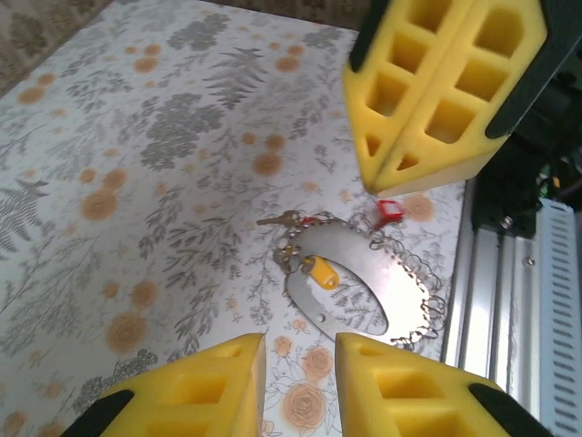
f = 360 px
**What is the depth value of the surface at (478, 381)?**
Roughly 66 mm.

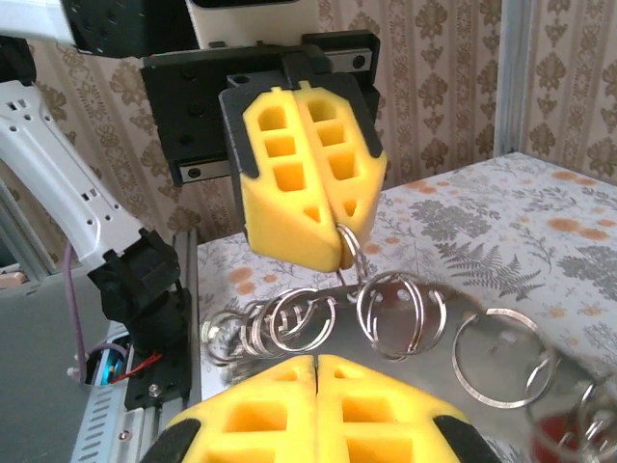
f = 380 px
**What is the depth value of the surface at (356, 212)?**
Roughly 119 mm.

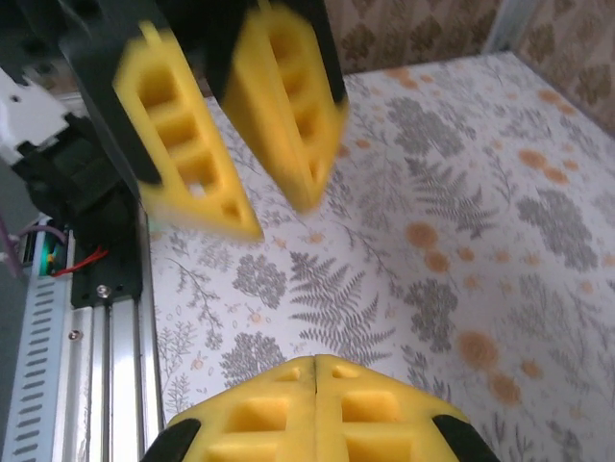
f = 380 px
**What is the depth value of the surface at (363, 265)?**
Roughly 438 mm.

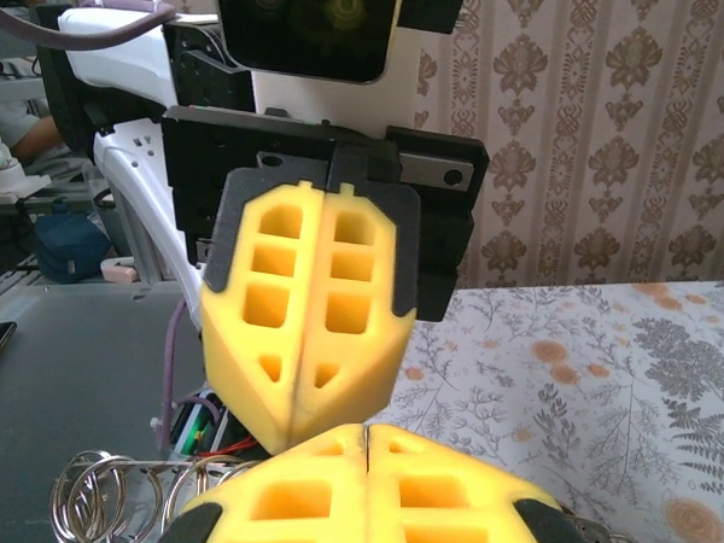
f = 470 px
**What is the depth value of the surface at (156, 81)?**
Roughly 297 mm.

